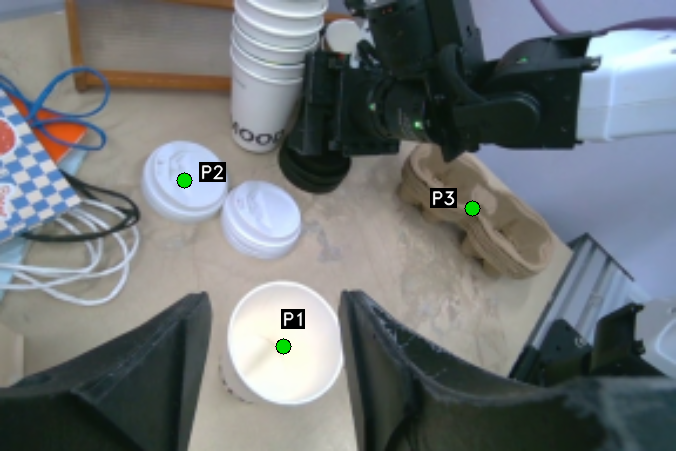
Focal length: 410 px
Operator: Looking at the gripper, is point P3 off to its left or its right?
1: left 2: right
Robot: 2
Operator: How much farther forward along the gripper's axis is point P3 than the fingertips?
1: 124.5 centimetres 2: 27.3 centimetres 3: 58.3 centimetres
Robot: 2
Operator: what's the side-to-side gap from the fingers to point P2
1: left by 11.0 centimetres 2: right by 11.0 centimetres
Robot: 1
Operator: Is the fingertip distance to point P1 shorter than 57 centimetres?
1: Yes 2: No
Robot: 1
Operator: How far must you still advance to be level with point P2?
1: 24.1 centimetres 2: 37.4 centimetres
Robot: 1
